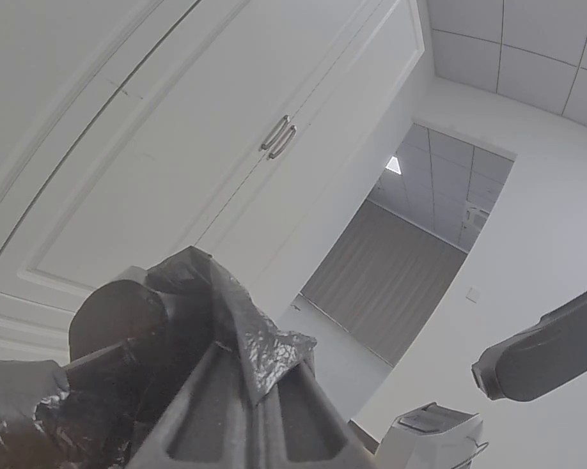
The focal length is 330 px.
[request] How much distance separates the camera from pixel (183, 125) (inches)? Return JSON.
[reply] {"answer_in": 23.2}
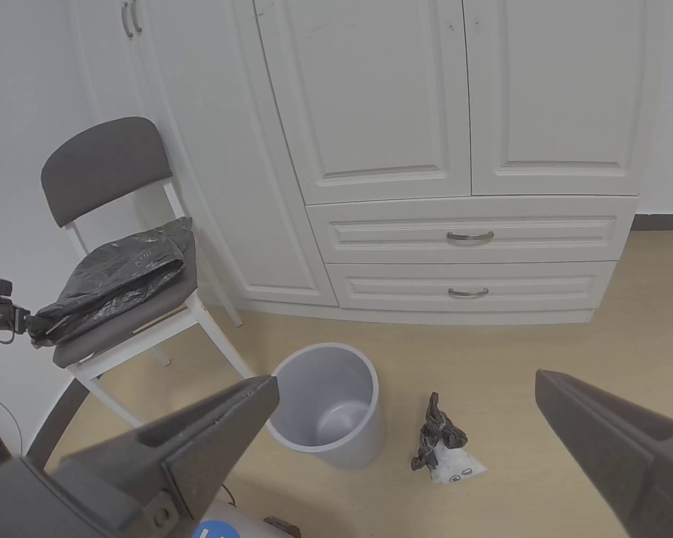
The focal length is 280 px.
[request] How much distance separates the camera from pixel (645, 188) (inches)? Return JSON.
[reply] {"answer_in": 27.6}
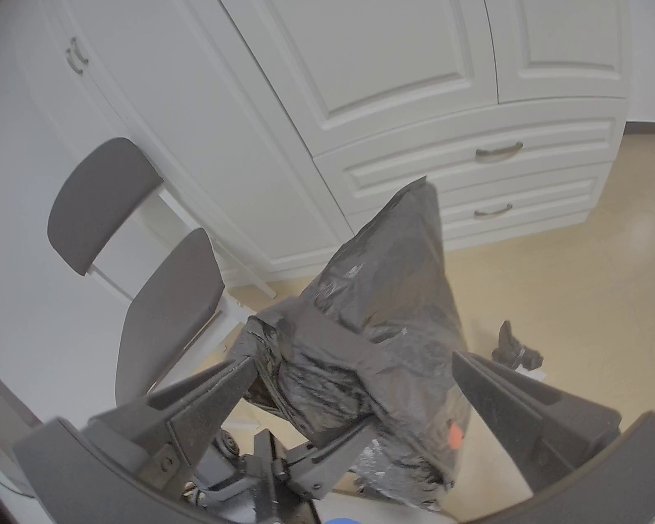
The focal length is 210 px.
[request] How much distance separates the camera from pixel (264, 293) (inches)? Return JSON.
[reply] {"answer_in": 37.0}
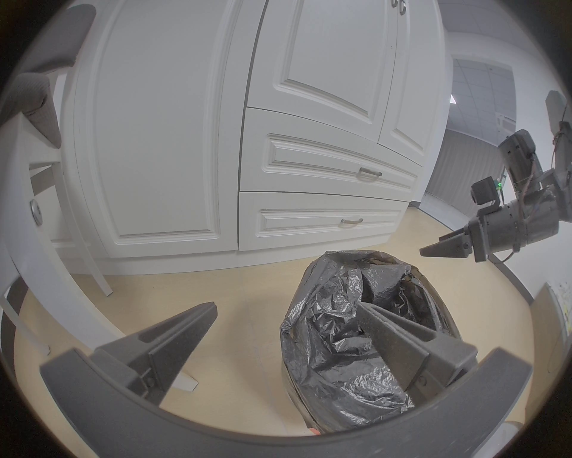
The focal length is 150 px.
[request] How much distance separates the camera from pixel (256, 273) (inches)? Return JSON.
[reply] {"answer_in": 19.1}
